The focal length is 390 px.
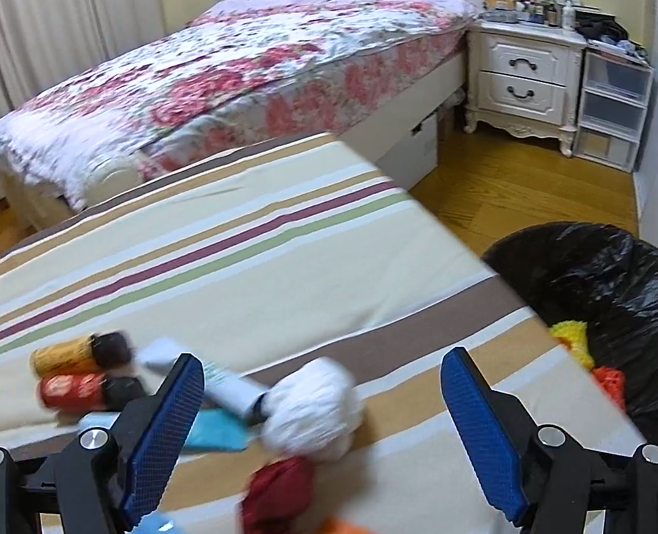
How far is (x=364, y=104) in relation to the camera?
0.98m

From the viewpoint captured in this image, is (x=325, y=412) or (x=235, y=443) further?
(x=235, y=443)

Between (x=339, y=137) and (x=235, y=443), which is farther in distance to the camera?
(x=339, y=137)

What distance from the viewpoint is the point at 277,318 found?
0.23m

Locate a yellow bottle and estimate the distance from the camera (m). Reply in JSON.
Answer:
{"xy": [64, 354], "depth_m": 0.197}

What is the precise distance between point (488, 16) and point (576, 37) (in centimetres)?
42.1

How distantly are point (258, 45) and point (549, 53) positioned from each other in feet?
3.97

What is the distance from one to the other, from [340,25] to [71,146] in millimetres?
880

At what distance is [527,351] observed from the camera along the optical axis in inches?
7.29

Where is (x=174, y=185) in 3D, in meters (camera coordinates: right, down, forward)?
(-0.157, -0.082, 0.369)

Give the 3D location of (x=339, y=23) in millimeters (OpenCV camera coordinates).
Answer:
(36, -784, 1083)

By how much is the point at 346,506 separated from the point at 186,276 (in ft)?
0.62

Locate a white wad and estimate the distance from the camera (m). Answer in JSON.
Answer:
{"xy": [316, 414], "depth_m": 0.144}

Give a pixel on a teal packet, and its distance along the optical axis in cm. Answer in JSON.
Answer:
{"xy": [217, 431], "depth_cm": 17.4}

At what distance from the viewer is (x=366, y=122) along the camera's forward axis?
1020 millimetres

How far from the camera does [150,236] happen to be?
1.014ft

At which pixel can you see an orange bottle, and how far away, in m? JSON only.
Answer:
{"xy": [74, 390], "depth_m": 0.177}

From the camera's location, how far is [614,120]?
51.33 inches

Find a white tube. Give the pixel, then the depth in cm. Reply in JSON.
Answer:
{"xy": [214, 385], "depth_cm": 17.9}

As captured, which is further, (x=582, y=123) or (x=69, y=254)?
(x=582, y=123)

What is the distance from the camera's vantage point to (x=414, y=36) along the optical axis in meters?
1.07

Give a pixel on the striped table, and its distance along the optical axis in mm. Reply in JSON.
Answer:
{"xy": [188, 265], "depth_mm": 274}

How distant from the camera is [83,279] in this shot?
0.28m
